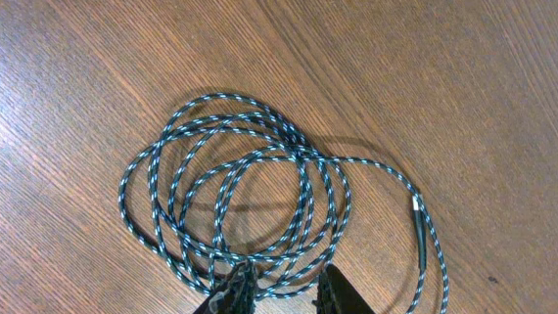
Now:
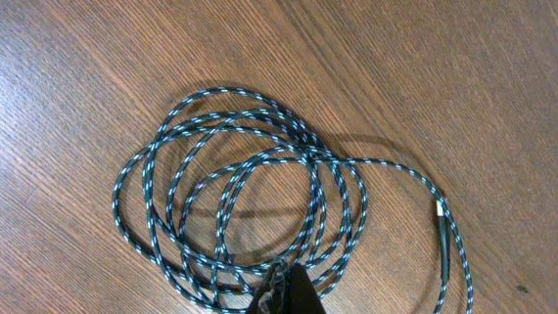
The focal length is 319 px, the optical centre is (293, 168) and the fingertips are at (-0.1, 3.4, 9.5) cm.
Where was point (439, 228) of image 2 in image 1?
[415, 222]
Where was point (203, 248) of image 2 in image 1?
[201, 239]
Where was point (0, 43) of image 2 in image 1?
[23, 52]
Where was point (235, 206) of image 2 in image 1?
[231, 201]
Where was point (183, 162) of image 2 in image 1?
[185, 159]
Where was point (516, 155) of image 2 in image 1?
[481, 156]
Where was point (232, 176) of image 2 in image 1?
[229, 171]
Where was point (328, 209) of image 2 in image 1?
[315, 204]
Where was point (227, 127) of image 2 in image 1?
[225, 128]
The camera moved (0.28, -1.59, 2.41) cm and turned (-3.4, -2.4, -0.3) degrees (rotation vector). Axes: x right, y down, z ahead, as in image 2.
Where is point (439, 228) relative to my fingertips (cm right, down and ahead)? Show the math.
Match in image 1: (415, 222)
Lens distortion: small
Without the rotation = (415, 222) rotated by (3.4, 2.4, 0.3) degrees = (429, 204)
Shift in y = 204 − 228 = -24 px
Pixels from centre = 204 − 168 = 36 px
Depth = (focal length × move down − pixels from centre × move ahead) / shift = (319 × (-1.59) − 36 × 2.41) / (-24) = (-507.21 − 86.76) / (-24) = -593.97 / (-24) = 24.7 cm
Right of the camera = (x − centre x) × depth / focal length = (439 − 293) × 24.7 / 319 = 11.3 cm
Down from the camera = (y − centre y) × depth / focal length = (228 − 168) × 24.7 / 319 = 4.6 cm
From the fingertips = (right, down, depth) − fingertips = (11.3, 4.6, 24.7) − (-0.1, 3.4, 9.5) = (11.4, 1.2, 15.2) cm
Between the fingers? no
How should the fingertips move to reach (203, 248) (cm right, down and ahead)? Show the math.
Match in image 1: (201, 239)
Lens distortion: small
Without the rotation = (201, 239) rotated by (3.4, 2.4, 0.3) degrees = (216, 218)
Shift in y = 218 − 248 = -30 px
Pixels from centre = 218 − 168 = 50 px
Depth = (focal length × move down − pixels from centre × move ahead) / shift = (319 × (-1.59) − 50 × 2.41) / (-30) = (-507.21 − 120.5) / (-30) = -627.71 / (-30) = 20.9 cm
Right of the camera = (x − centre x) × depth / focal length = (203 − 293) × 20.9 / 319 = -5.9 cm
Down from the camera = (y − centre y) × depth / focal length = (248 − 168) × 20.9 / 319 = 5.2 cm
From the fingertips = (right, down, depth) − fingertips = (-5.9, 5.2, 20.9) − (-0.1, 3.4, 9.5) = (-5.8, 1.8, 11.4) cm
Between the fingers? no
